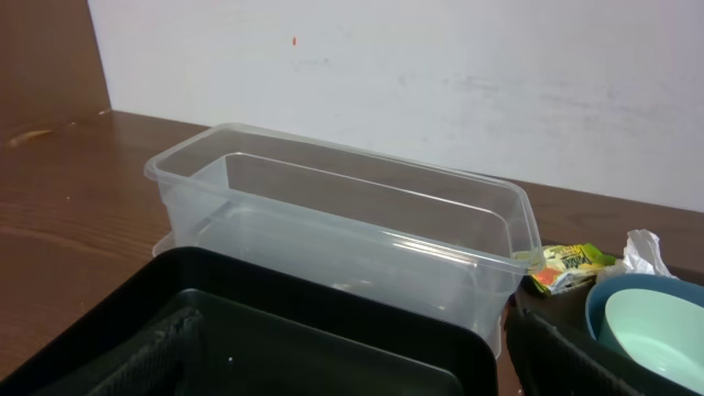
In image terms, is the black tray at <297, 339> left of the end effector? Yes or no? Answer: Yes.
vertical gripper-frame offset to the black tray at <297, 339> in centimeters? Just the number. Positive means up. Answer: -15.3
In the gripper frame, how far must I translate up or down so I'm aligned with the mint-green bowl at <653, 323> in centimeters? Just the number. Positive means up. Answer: -15.9
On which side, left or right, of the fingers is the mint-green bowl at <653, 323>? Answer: right
